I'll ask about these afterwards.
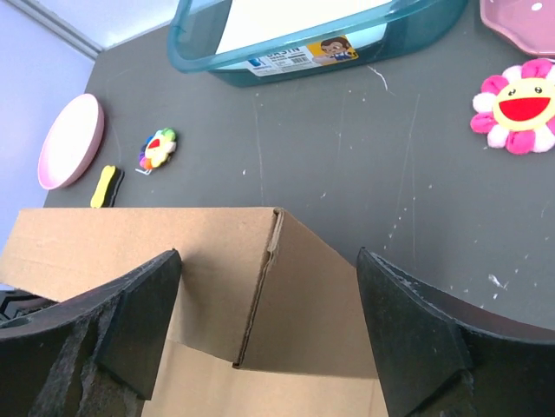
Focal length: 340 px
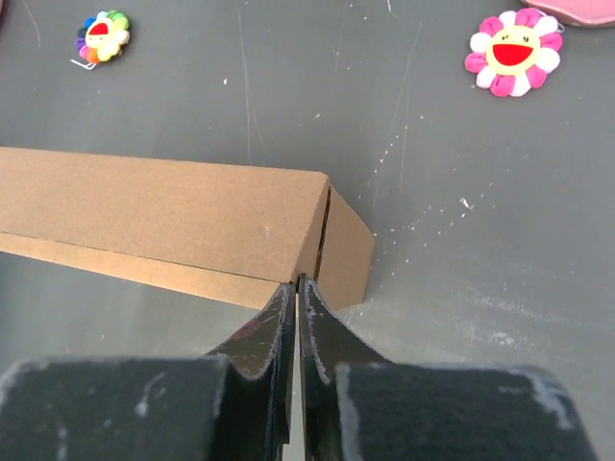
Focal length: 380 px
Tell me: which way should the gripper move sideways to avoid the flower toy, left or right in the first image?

left

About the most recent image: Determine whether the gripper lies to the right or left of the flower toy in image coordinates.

right

